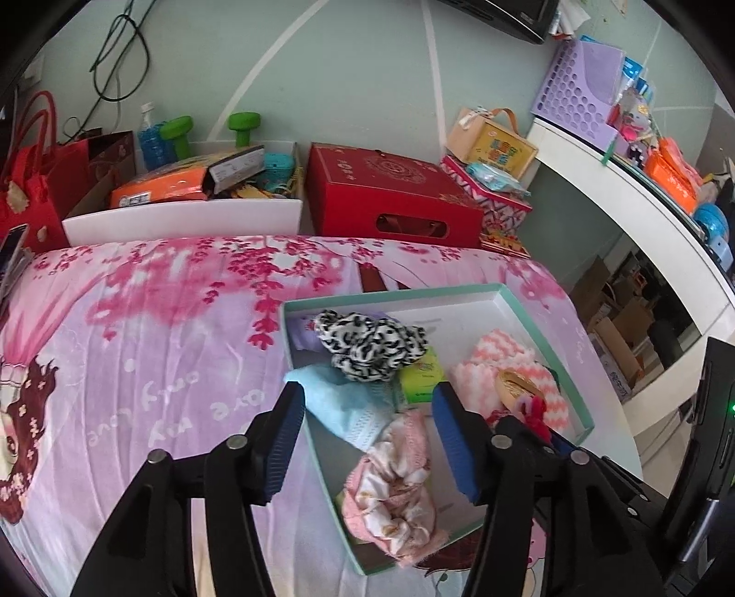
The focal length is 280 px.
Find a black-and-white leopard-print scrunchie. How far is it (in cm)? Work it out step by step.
Position in the image: (368, 349)
Endpoints: (322, 343), (424, 353)
Size in the image = sqrt((424 - 322)^2 + (353 - 343)^2) = 102 px
Physical size: about 7.4 cm
Depth = focal length * physical size / size in the image = 280 * 7.4 / 102 = 20.3 cm
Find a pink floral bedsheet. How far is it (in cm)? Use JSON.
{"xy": [131, 349], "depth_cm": 20.0}
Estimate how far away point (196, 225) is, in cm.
32.8
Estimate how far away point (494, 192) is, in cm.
56.1
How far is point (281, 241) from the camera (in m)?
0.355
